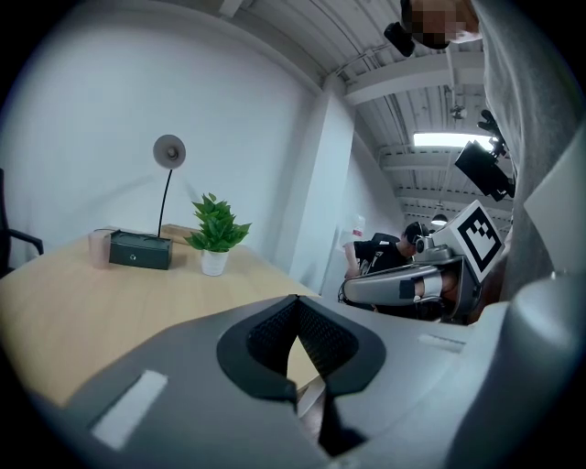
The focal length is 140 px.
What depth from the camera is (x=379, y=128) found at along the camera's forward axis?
186.0 centimetres

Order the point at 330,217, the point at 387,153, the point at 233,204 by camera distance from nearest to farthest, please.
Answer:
1. the point at 233,204
2. the point at 330,217
3. the point at 387,153

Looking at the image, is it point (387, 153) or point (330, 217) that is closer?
point (330, 217)

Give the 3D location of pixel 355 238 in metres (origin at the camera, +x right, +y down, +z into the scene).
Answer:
(0.722, 0.071, 1.573)

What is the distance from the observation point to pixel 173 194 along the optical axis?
0.689 metres

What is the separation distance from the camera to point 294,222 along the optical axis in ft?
3.815

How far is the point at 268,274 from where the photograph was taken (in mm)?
601

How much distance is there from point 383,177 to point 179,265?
3656 mm

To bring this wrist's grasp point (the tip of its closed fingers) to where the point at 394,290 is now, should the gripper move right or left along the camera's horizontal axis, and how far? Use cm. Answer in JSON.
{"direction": "right", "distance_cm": 9.4}

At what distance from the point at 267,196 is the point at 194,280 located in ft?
2.946

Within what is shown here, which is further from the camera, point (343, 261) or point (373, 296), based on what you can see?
point (343, 261)

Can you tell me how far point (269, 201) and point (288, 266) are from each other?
1.867ft

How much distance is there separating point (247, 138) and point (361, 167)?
189.6 centimetres

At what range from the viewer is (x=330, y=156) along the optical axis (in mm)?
1214

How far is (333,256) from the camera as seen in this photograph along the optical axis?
1639 mm

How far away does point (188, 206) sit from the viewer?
0.764 meters

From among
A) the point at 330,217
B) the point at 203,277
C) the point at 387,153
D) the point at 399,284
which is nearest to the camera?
the point at 399,284

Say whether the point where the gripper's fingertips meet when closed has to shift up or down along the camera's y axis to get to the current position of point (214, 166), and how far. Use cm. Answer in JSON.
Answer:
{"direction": "up", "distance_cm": 51.1}

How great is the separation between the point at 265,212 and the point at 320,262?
28.24 inches

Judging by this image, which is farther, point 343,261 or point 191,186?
point 343,261

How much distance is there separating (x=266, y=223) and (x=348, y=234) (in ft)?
3.199

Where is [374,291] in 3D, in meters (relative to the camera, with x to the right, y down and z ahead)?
(0.086, 0.064, 0.130)

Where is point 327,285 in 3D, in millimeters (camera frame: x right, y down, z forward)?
(403, 665, 1654)

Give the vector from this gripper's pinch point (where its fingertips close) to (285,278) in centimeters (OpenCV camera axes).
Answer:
(-5.2, 15.1, 48.0)

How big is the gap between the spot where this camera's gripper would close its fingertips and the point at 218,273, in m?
0.462

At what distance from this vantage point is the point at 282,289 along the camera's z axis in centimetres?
47.8

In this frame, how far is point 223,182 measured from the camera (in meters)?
0.885
